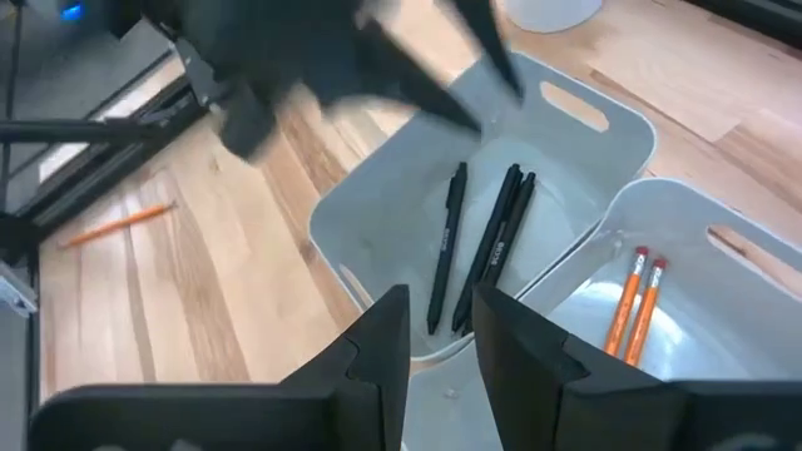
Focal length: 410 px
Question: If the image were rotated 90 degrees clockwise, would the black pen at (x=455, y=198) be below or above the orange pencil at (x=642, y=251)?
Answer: above

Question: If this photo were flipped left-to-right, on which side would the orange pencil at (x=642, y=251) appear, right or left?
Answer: left

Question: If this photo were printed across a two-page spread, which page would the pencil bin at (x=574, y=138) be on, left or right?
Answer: right

